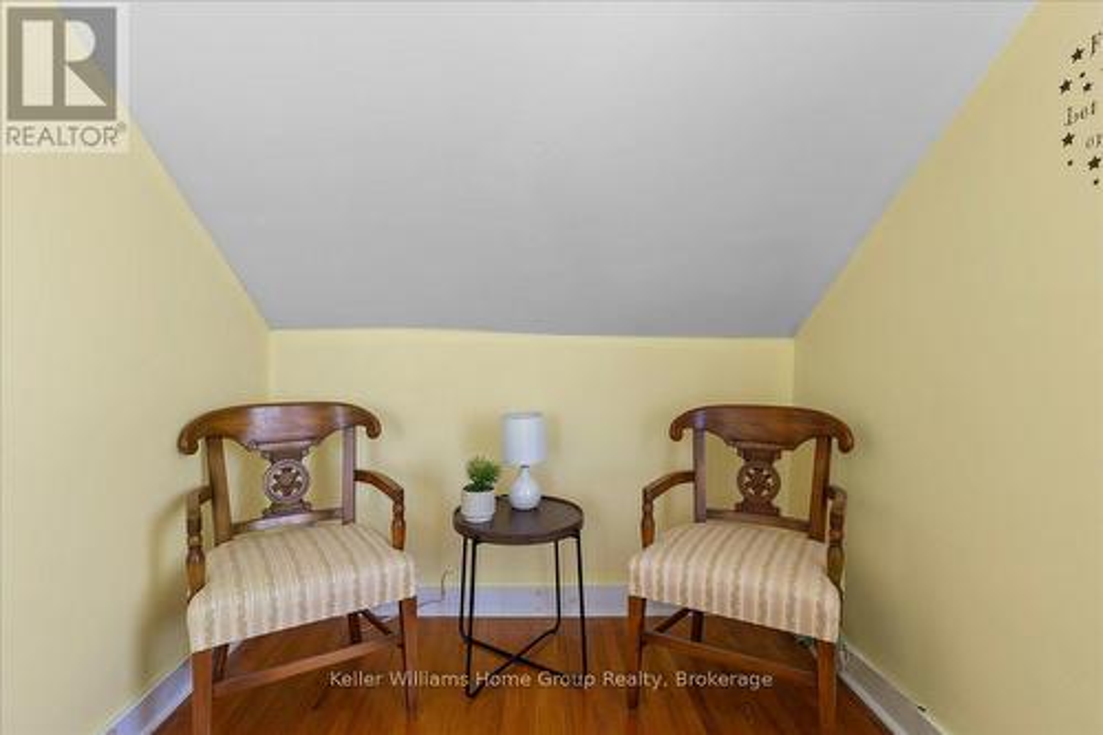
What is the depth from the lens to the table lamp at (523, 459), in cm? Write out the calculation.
Edge pixels: (523, 412), (527, 510)
True span across the view: about 35.7 cm
Span in the image = sqrt((527 - 523)^2 + (510 - 412)^2) = 98 px
Focal length: about 610 px
Depth = focal length * true span / span in the image = 610 * 35.7 / 98 = 222.2 cm
